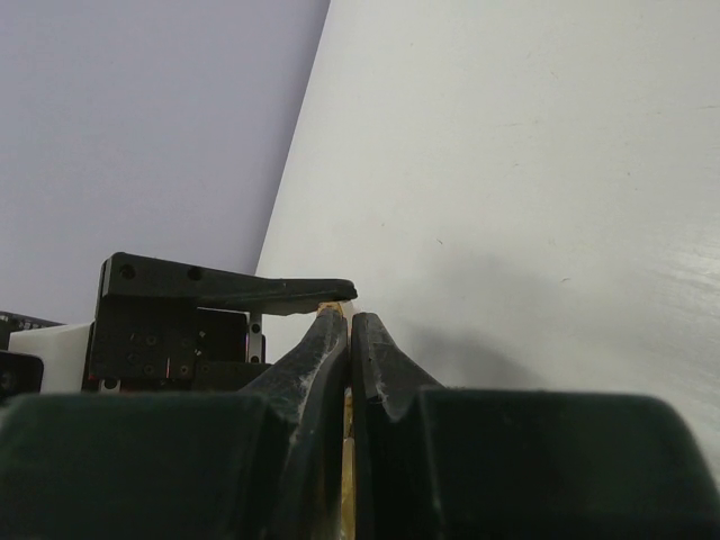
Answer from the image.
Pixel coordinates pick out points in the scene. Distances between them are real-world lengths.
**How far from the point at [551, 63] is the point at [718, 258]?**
6in.

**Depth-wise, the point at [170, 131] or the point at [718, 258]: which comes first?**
The point at [718, 258].

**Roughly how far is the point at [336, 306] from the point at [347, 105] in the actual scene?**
15in.

